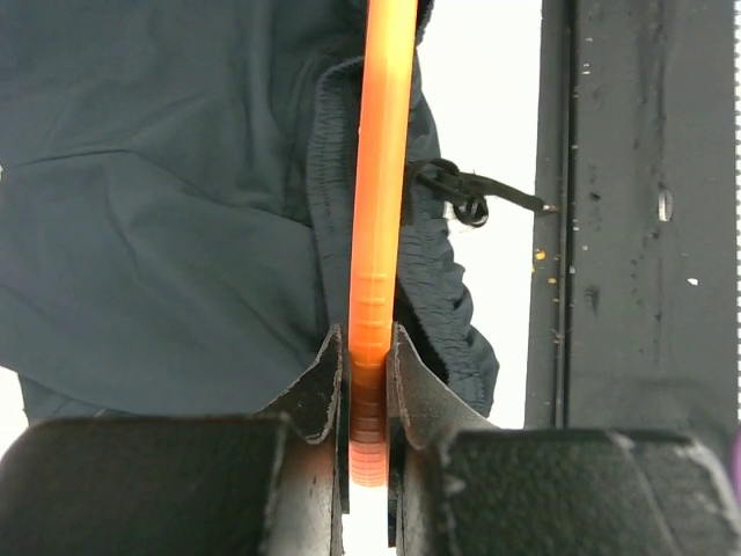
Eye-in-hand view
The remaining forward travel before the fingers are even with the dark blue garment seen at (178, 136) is 19.1 centimeters.
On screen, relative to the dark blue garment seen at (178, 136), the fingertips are lower.
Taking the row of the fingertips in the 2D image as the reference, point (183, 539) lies below it.
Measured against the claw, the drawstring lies right.
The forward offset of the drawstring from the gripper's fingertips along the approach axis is 16.1 centimeters.
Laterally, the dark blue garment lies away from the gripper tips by 13.3 centimeters left.
